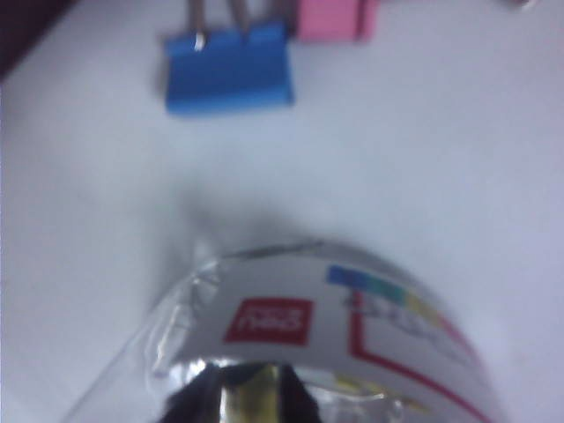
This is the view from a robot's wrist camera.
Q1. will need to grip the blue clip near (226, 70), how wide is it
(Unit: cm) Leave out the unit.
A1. 1.6

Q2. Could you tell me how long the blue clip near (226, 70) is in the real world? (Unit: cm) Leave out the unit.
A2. 2.4

